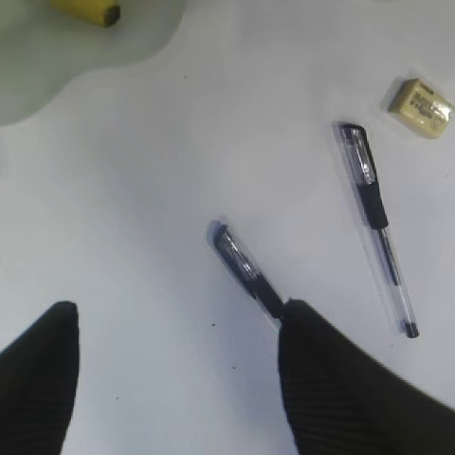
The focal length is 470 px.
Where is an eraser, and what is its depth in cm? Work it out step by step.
Location: (420, 106)
Opposite edges: (397, 90), (446, 126)
Size in pixels = sqrt((446 - 397)^2 + (126 - 90)^2) = 61 px
Physical size: about 3.6 cm
Distance from the camera = focal length * physical size / size in pixels = 470 * 3.6 / 61 = 27.7 cm
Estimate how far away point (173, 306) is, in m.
0.275
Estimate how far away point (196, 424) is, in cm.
29.3
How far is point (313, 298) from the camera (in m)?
0.295
